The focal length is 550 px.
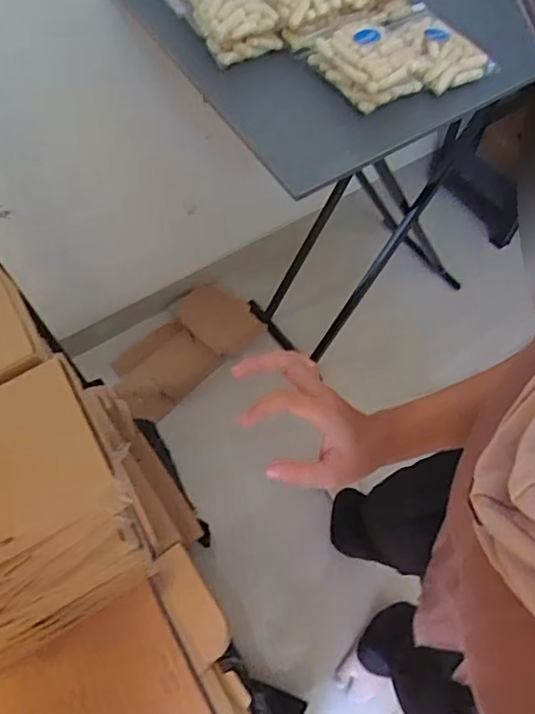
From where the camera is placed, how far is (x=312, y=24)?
65.8cm

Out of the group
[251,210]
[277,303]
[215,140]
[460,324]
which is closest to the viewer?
[215,140]

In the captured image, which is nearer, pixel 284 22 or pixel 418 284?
pixel 284 22

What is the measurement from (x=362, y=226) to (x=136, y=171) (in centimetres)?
59.9

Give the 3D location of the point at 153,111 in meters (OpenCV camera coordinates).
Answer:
(-0.225, -0.486, 1.076)

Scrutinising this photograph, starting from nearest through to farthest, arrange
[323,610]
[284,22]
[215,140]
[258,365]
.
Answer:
[258,365], [284,22], [215,140], [323,610]

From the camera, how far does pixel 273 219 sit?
1457 millimetres

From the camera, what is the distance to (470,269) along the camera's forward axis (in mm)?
1653

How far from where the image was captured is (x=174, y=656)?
1.847 feet

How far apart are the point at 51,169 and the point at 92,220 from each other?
0.154 meters

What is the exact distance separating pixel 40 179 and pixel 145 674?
34.74 inches

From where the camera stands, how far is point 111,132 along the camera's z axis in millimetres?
1069

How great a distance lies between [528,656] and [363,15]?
0.702m

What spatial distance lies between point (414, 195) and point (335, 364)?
60.6 centimetres

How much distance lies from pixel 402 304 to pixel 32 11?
1170 mm

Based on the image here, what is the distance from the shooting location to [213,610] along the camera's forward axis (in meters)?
1.099

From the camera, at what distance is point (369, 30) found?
61.5 cm

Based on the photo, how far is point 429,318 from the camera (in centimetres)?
166.6

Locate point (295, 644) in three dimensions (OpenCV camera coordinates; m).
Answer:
(0.112, 1.174, 2.310)

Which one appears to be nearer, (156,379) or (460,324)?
(156,379)

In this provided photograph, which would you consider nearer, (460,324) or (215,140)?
(215,140)

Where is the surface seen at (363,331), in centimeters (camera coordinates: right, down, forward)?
(27.9, -7.6, 161.3)

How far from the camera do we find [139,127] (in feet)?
3.566
